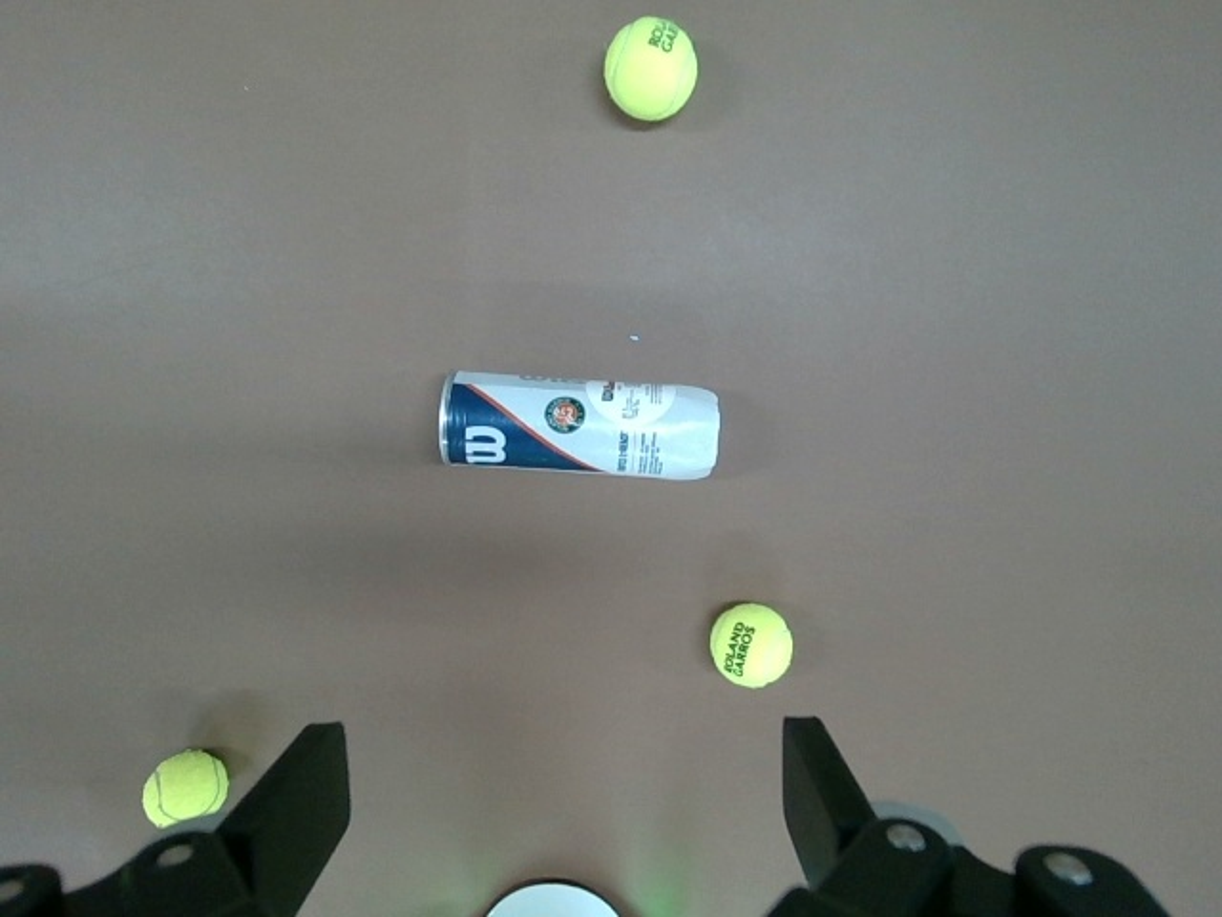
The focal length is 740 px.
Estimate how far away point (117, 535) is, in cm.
64.7
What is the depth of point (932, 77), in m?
0.57
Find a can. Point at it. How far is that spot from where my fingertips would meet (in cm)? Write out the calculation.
Where the fingertips would meet: pixel (566, 730), depth ≈ 16.4 cm
Can: pixel (499, 421), depth ≈ 55.4 cm
Ahead = object depth - fingertip depth = 55.4 - 16.4 = 39.0 cm
Right of the fingertips ≈ -7.6 cm
Down from the fingertips ≈ -9.0 cm
Straight-line distance = √(ahead² + right² + down²) = √(39.0² + (-7.6)² + (-9.0)²) = 40.7 cm
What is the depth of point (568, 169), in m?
0.59
